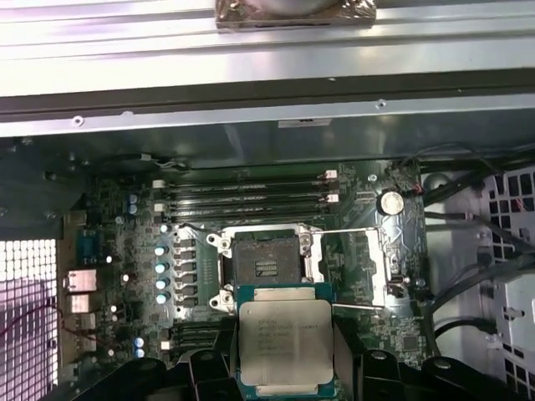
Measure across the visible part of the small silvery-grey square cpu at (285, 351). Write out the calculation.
Physical span: about 3.8 cm
Edges: (284, 301), (286, 385)
Span in the image = sqrt((286 - 284)^2 + (385 - 301)^2) = 84 px
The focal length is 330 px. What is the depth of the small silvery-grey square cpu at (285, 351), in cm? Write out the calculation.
Distance from the camera = focal length * physical span / span in the image = 330 * 3.8 / 84 = 14.9 cm
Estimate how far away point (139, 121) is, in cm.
15.0
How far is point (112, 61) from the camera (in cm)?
33.4
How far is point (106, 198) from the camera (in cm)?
29.8
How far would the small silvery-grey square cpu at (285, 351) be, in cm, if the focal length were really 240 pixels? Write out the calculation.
Distance from the camera = focal length * physical span / span in the image = 240 * 3.8 / 84 = 10.9 cm
